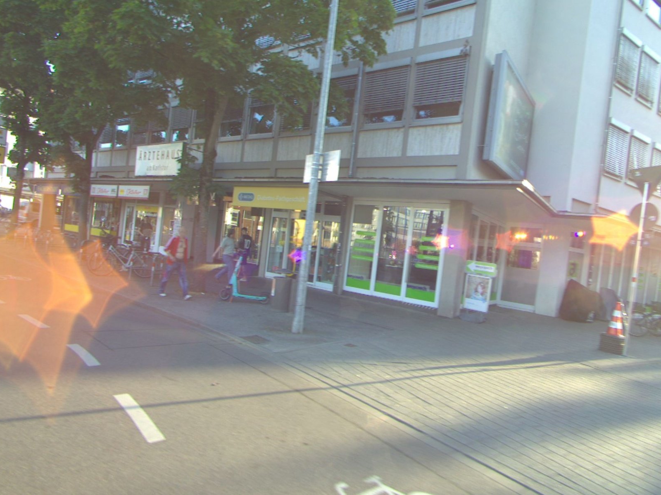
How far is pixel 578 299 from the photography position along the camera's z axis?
12.5 metres

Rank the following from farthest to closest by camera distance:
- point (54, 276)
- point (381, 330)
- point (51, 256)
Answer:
1. point (51, 256)
2. point (54, 276)
3. point (381, 330)

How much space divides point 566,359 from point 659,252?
13.5 m

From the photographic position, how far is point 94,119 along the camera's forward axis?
10703 millimetres

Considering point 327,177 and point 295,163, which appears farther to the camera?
point 295,163

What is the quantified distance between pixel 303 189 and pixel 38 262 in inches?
341

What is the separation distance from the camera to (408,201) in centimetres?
1168

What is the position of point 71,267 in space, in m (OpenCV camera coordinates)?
(-7.80, 0.60, 12.82)

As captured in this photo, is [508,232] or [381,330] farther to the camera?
[508,232]

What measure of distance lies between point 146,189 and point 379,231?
10612mm

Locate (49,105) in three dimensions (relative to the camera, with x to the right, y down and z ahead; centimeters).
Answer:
(-926, -452, 1419)

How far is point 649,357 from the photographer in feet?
28.5

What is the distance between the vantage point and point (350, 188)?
11074 mm

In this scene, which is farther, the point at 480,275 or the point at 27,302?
the point at 480,275

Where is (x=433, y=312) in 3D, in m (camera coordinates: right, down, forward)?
(2.81, 1.71, 10.95)

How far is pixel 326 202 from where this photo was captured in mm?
13609

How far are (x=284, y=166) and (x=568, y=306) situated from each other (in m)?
10.6

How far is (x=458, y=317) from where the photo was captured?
1067 centimetres

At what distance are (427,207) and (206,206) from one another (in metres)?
5.85

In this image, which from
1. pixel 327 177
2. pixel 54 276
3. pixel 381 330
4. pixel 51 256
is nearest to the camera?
pixel 327 177

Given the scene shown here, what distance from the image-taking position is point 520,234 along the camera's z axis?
1611cm

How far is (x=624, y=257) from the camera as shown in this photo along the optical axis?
49.7 ft

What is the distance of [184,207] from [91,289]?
30.0 feet
